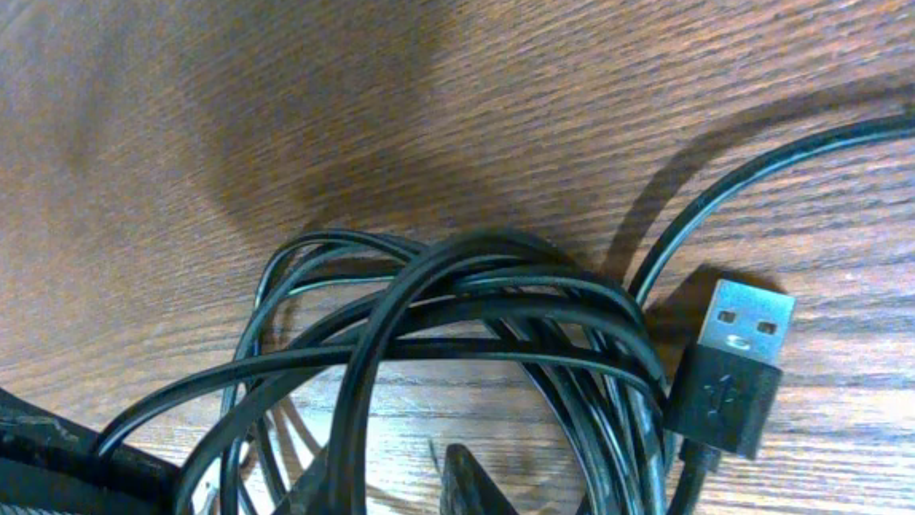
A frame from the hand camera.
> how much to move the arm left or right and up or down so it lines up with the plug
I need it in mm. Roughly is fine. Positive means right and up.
58, 18
